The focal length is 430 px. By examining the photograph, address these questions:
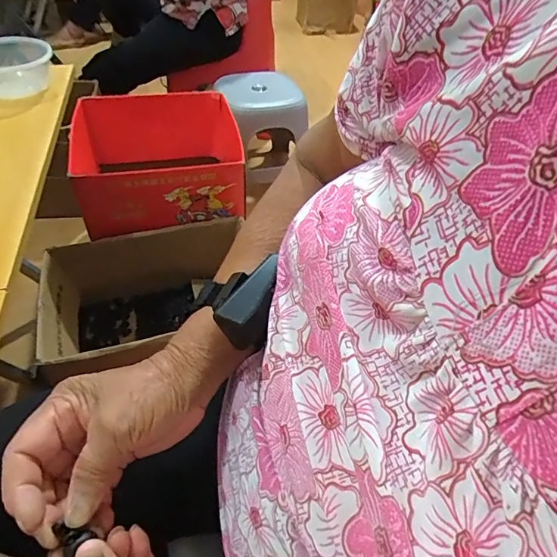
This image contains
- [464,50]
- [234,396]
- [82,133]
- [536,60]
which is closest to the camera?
[536,60]

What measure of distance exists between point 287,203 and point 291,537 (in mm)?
227

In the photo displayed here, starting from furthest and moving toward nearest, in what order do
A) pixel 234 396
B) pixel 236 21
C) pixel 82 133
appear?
pixel 236 21
pixel 82 133
pixel 234 396

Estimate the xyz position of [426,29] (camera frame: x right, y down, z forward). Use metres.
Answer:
(0.063, -0.107, 0.184)

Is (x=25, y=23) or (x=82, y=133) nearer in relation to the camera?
(x=82, y=133)

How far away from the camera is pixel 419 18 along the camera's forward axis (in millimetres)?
185

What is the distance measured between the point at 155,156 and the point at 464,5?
3.615ft

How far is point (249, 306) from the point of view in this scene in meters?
0.272

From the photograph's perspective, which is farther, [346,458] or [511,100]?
[346,458]

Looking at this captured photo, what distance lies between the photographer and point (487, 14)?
166mm

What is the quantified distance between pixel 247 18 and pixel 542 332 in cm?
152.4

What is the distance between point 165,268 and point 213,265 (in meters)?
0.113

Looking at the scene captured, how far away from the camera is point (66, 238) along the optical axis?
3.997 ft

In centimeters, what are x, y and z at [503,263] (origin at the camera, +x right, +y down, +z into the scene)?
(7.6, -0.5, 14.5)

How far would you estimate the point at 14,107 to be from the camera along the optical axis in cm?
68.3

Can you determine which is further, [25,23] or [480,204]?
[25,23]

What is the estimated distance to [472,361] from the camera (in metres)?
0.150

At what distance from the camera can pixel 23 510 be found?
0.743 ft

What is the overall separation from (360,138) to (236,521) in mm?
255

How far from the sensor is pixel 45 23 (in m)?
1.990

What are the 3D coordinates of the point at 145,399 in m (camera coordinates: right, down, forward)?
(-0.082, 0.074, 0.265)

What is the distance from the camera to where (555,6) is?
14.2 cm

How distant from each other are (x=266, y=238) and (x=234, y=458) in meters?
0.161
